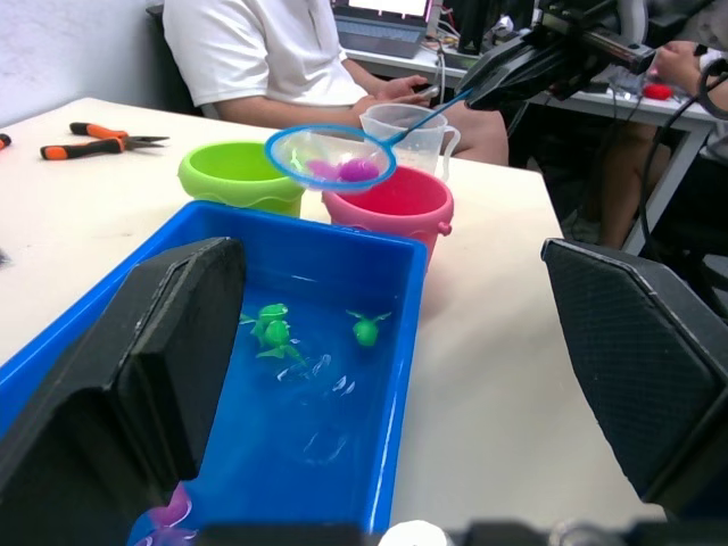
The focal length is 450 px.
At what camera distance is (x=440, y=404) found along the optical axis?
302 millimetres

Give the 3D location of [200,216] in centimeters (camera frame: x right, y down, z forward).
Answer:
(-12.3, -4.3, 33.9)

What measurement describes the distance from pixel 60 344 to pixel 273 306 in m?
0.13

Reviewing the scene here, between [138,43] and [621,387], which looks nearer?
[621,387]

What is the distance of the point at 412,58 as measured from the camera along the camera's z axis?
1.20 m

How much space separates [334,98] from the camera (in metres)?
0.96

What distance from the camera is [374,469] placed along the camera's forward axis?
0.624 feet

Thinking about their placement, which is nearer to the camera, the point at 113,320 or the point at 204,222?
the point at 113,320

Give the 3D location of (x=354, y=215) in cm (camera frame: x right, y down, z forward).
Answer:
(-0.5, -4.4, 33.7)

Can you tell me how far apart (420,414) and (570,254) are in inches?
8.97

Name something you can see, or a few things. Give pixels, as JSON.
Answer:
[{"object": "clear cup", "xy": [412, 135]}]

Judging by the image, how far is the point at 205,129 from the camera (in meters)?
0.70

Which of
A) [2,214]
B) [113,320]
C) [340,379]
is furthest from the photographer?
[2,214]

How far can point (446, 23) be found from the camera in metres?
1.39

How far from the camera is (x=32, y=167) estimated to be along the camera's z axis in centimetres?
52.9

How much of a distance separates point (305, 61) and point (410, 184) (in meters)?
0.66

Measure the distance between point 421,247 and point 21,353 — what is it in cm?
24.4

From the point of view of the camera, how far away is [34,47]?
636mm
